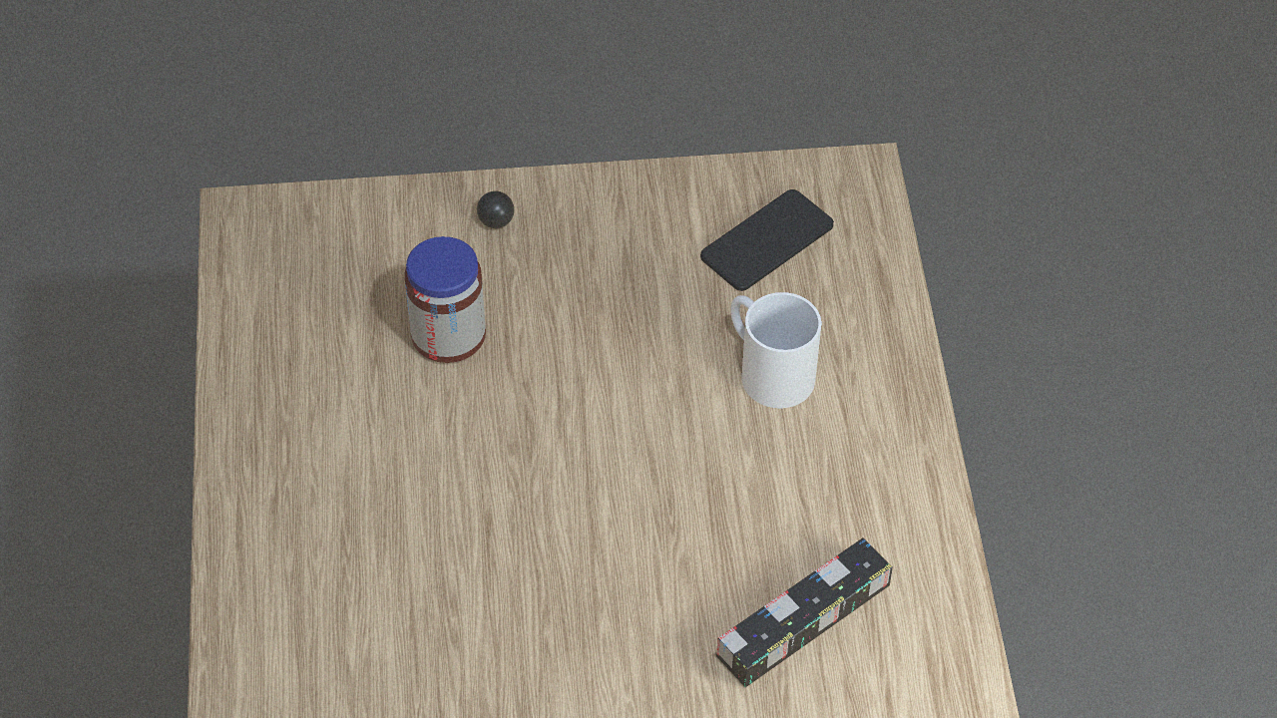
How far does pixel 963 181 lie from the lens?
12.015ft

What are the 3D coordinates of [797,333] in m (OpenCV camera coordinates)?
(0.172, -0.027, 2.567)

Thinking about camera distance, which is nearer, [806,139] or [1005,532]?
[1005,532]

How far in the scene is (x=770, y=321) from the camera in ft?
8.390

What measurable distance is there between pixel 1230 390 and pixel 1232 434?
0.256ft

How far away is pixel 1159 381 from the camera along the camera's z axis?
3432 mm

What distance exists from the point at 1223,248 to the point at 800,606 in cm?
147.7

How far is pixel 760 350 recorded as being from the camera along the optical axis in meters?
2.488

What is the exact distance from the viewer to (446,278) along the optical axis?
98.32 inches

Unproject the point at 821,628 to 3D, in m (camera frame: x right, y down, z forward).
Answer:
(0.183, 0.270, 2.376)

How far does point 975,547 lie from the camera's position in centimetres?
244.9

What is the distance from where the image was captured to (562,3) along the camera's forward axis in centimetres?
389.3

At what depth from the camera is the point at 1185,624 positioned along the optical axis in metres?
3.186

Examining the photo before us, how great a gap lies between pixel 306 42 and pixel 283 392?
1.392 metres

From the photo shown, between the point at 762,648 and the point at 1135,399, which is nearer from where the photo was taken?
the point at 762,648

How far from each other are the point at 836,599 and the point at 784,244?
0.487m

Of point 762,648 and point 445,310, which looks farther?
point 445,310
